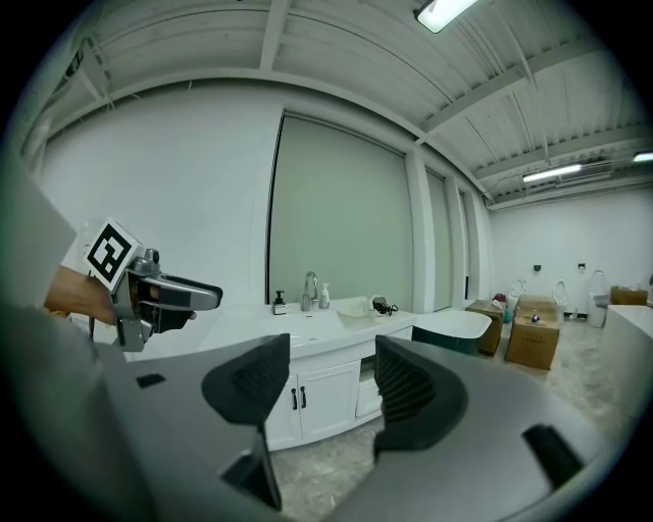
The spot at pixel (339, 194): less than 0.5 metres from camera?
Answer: no
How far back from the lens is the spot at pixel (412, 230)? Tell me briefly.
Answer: Approximately 1.74 metres.
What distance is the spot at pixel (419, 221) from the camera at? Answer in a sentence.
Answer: The spot at pixel (419, 221) sits about 1.65 metres away.
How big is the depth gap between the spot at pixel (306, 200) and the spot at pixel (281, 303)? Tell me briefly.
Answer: Close to 0.34 metres.
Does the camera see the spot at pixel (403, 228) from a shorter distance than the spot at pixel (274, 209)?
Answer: no
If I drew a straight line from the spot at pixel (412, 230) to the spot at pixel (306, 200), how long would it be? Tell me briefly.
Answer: Roughly 1.32 metres in a straight line.
